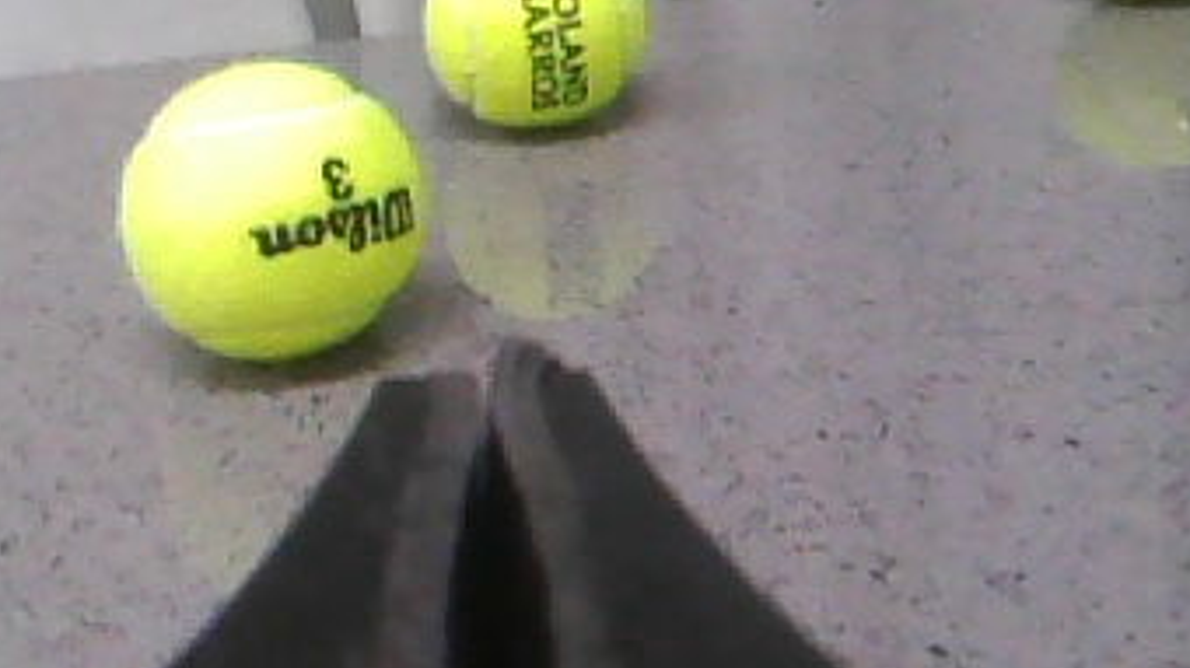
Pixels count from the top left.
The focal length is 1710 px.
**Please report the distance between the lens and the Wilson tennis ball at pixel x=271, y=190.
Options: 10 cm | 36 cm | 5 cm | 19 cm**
36 cm

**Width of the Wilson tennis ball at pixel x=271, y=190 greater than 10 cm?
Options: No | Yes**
No

